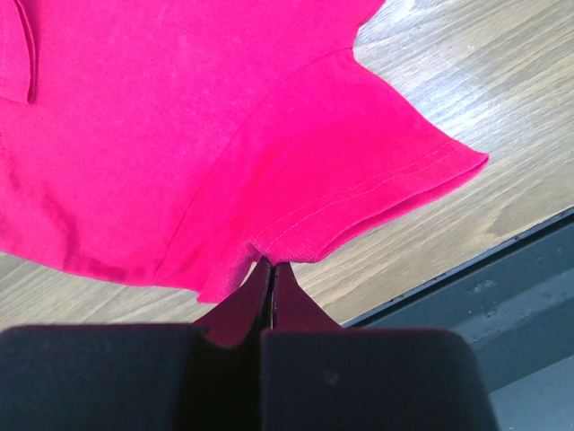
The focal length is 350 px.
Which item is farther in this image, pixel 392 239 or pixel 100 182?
pixel 392 239

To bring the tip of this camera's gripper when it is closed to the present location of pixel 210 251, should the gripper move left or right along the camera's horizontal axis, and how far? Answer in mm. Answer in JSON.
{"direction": "left", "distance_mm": 50}

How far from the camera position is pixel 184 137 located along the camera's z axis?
0.768 ft

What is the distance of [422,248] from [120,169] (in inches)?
9.01

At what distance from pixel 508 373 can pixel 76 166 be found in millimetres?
393

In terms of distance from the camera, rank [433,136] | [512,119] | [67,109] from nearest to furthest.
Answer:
[433,136] → [67,109] → [512,119]

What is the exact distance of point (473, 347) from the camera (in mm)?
304

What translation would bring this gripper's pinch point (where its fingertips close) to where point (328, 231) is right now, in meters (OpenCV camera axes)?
(0.024, -0.014, 0.005)

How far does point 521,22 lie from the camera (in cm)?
22.6

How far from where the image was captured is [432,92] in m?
0.237

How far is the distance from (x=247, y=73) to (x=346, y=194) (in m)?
0.108

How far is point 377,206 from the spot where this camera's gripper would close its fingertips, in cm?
5.9

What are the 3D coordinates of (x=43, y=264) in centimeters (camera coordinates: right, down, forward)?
(-17.1, 3.1, 24.1)

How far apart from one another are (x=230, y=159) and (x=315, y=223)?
4.09 inches

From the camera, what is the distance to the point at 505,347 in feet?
1.004

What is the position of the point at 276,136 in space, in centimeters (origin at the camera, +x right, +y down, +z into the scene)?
(-0.8, -5.3, 22.7)

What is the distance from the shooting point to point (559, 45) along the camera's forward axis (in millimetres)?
232

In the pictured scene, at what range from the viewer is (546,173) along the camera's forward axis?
260 millimetres

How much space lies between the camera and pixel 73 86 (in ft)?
0.718

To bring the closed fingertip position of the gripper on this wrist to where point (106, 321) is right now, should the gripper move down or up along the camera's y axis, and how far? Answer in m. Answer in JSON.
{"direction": "down", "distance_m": 0.062}

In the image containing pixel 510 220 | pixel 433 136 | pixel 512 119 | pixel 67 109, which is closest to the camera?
pixel 433 136

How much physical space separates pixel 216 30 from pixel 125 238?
0.504 feet

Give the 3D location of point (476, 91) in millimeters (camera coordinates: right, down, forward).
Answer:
(128, -88, 238)

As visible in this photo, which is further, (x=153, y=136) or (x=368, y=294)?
(x=368, y=294)

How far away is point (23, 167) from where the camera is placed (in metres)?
0.230

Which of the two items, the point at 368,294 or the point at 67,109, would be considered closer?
the point at 67,109

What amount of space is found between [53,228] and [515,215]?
339 mm
